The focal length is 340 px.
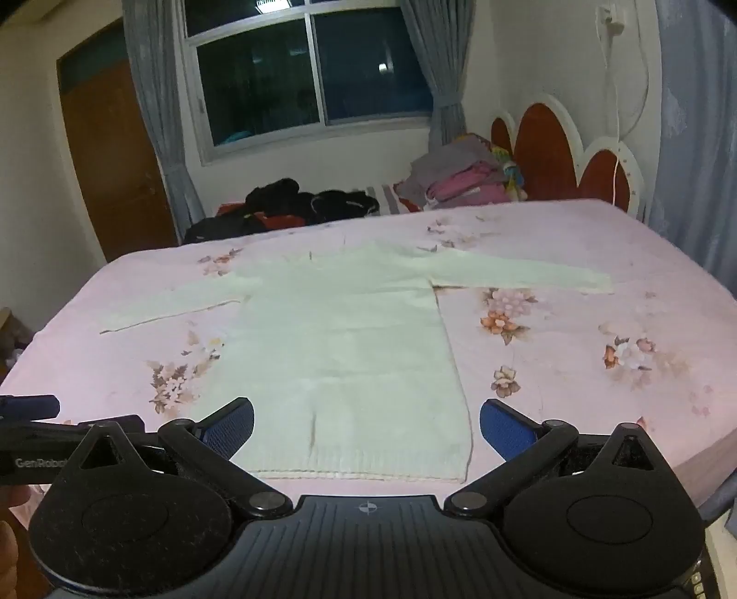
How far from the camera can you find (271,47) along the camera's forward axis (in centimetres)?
170.4

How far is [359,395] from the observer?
18.38 inches

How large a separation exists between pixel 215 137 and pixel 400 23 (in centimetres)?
151.4

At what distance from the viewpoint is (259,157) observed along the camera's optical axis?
2103 millimetres

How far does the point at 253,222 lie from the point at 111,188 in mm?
1616

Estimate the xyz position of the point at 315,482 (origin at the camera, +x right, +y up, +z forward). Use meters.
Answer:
(-0.060, -0.187, 0.359)

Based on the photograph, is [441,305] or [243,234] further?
[243,234]

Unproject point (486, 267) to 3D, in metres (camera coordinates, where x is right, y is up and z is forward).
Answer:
(0.253, 0.109, 0.703)

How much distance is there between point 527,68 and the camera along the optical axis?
143.3 cm

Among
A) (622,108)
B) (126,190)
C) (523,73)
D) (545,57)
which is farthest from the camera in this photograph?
(126,190)

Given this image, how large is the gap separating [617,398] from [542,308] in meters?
0.230

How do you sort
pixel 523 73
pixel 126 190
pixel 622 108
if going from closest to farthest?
pixel 622 108 < pixel 523 73 < pixel 126 190

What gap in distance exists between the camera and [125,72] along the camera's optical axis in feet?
5.020

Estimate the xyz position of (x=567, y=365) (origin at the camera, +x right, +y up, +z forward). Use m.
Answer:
(0.301, -0.071, 0.455)

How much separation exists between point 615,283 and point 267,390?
2.326 ft

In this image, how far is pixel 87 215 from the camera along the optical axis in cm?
212.1

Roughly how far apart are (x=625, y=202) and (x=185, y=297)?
56.39 inches

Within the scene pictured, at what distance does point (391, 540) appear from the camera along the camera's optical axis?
0.047 meters

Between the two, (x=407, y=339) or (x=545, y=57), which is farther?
(x=545, y=57)

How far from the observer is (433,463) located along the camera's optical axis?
368 millimetres

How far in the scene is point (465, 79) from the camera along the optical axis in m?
1.830

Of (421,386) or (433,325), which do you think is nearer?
(421,386)

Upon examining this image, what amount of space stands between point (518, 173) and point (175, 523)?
1.933m
